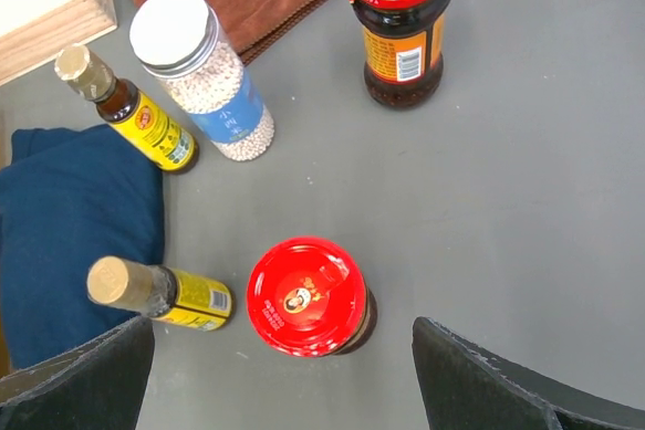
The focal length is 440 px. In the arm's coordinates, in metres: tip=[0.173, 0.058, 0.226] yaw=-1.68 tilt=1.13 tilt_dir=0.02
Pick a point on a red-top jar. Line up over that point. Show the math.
Red-top jar: at (311, 305)
Going straight down, the gripper lands at: (326, 343)
Error right in the image ≈ -0.008 m
Error up in the image ≈ 0.019 m
Image right, in the arm's axes = (cos(yaw), sin(yaw)) = (cos(-1.68), sin(-1.68)) = (-0.109, -0.994)
Image up, in the arm's axes = (-sin(yaw), cos(yaw)) = (0.994, -0.109)
Move = error right × image right + error up × image up = -0.008 × (-0.109, -0.994) + 0.019 × (0.994, -0.109) = (0.020, 0.006) m
Goal = tip + move = (0.173, 0.058) + (0.020, 0.006) = (0.193, 0.064) m
Distance to move = √(0.020² + 0.006²) = 0.021 m
Already lined up (within 0.02 m)? 0.021 ≥ 0.02, so no
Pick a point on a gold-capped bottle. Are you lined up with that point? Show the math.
Gold-capped bottle: at (124, 106)
Going straight down, the gripper lands at: (326, 343)
Error right in the image ≈ -0.154 m
Error up in the image ≈ 0.178 m
Image right, in the arm's axes = (cos(yaw), sin(yaw)) = (cos(-1.68), sin(-1.68)) = (-0.109, -0.994)
Image up, in the arm's axes = (-sin(yaw), cos(yaw)) = (0.994, -0.109)
Move = error right × image right + error up × image up = -0.154 × (-0.109, -0.994) + 0.178 × (0.994, -0.109) = (0.194, 0.134) m
Goal = tip + move = (0.173, 0.058) + (0.194, 0.134) = (0.367, 0.192) m
Distance to move = √(0.194² + 0.134²) = 0.236 m
Lined up (within 0.02 m)? 0.236 ≥ 0.02, so no
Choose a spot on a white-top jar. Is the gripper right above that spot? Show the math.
White-top jar: at (180, 45)
Going straight down, the gripper lands at: (326, 343)
Error right in the image ≈ -0.087 m
Error up in the image ≈ 0.185 m
Image right, in the arm's axes = (cos(yaw), sin(yaw)) = (cos(-1.68), sin(-1.68)) = (-0.109, -0.994)
Image up, in the arm's axes = (-sin(yaw), cos(yaw)) = (0.994, -0.109)
Move = error right × image right + error up × image up = -0.087 × (-0.109, -0.994) + 0.185 × (0.994, -0.109) = (0.193, 0.066) m
Goal = tip + move = (0.173, 0.058) + (0.193, 0.066) = (0.366, 0.124) m
Distance to move = √(0.193² + 0.066²) = 0.204 m
Lined up (within 0.02 m)? 0.204 ≥ 0.02, so no
